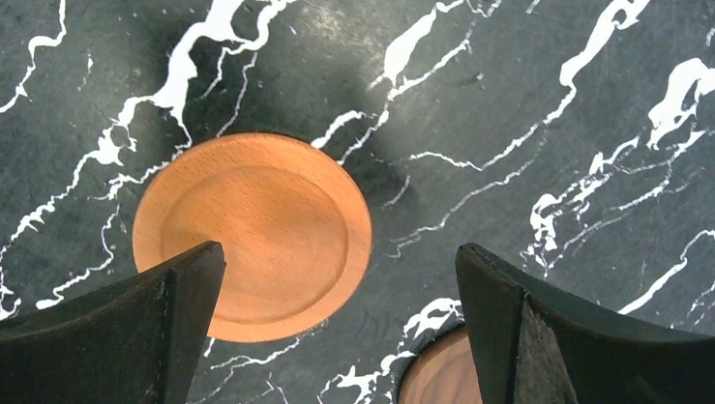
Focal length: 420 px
point (123, 307) → the orange coaster at (253, 236) length: 7cm
point (334, 393) → point (105, 126) length: 16cm
point (636, 97) → point (63, 202) length: 23cm
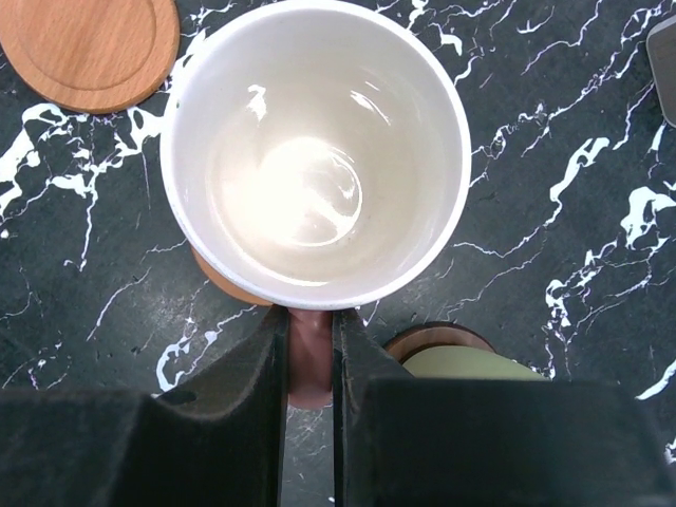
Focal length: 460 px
the green cup at (464, 362) → point (85, 358) length: 20cm
point (252, 189) → point (316, 194) length: 2cm
point (314, 468) → point (341, 33) length: 24cm
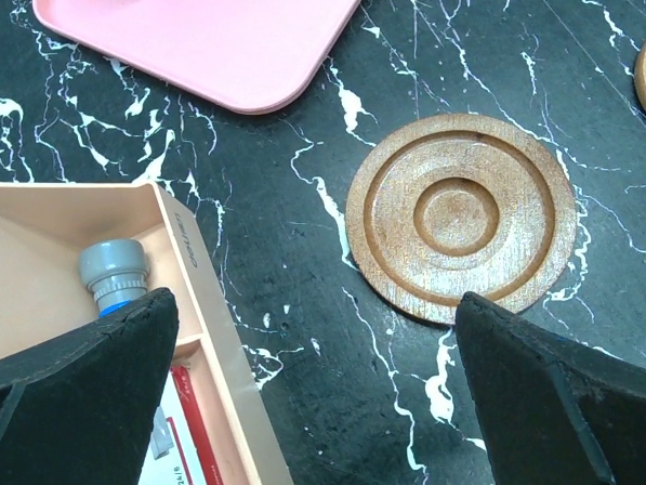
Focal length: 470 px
point (149, 424) → the ringed coaster at (462, 213) length: 17cm
point (295, 371) → point (22, 197) length: 15cm
point (367, 40) → point (308, 312) length: 16cm
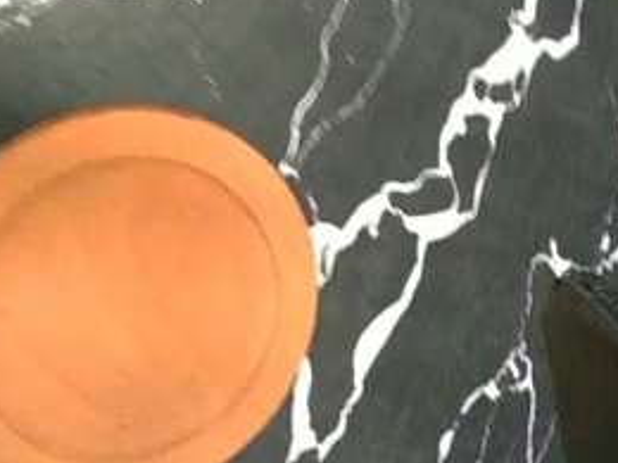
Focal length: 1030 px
point (338, 297) → the orange coaster at (117, 302) length: 6cm
point (203, 371) → point (229, 153) length: 5cm
point (184, 449) → point (284, 350) length: 3cm
